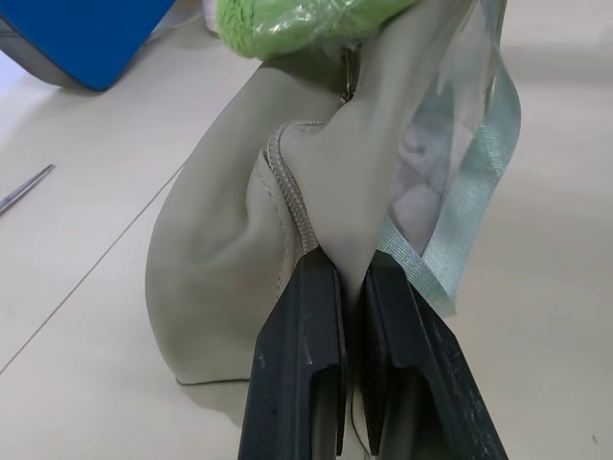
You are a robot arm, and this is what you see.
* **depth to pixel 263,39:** 11.2 cm
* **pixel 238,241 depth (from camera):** 9.4 cm
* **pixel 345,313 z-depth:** 7.8 cm
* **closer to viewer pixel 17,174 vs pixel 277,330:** pixel 277,330
